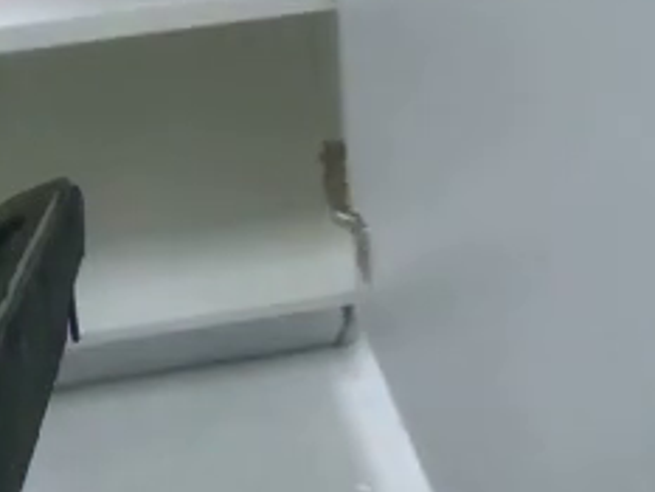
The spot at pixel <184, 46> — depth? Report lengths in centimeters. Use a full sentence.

Along the camera's viewing axis, the spot at pixel <184, 46> is 86.9 cm out.

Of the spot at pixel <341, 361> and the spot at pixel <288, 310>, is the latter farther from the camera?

no

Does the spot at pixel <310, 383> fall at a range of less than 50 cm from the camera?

no

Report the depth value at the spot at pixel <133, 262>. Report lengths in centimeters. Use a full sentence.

The camera is separated from the spot at pixel <133, 262> by 74.5 cm.

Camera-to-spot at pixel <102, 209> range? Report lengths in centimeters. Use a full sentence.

From the lens, the spot at pixel <102, 209> is about 77.4 cm away.

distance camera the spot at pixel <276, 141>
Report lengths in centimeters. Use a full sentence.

Along the camera's viewing axis, the spot at pixel <276, 141> is 80.2 cm out.

